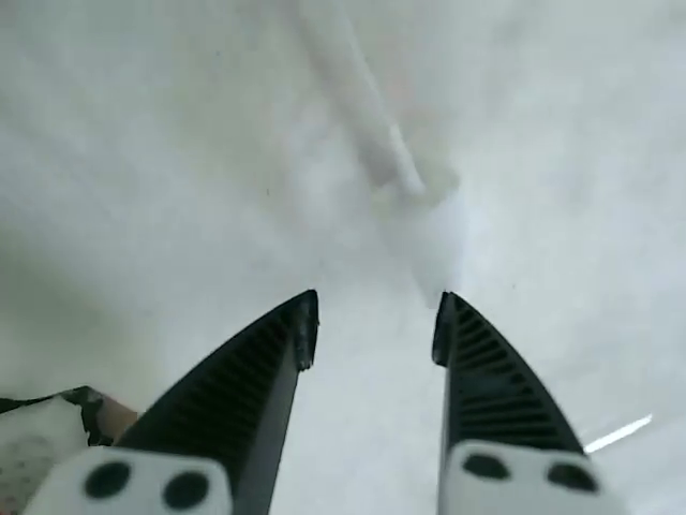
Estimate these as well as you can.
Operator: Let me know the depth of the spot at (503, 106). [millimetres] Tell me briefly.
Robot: The spot at (503, 106) sits about 125 mm away.
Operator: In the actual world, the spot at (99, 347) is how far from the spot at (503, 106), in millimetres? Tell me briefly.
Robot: approx 152 mm
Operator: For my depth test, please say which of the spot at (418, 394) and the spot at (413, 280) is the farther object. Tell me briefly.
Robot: The spot at (418, 394) sits farther back.
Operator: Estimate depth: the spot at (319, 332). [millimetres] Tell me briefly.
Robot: It's 163 mm away.
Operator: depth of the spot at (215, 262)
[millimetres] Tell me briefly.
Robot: It's 152 mm away.
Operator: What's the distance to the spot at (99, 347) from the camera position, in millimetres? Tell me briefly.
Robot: That's 170 mm.
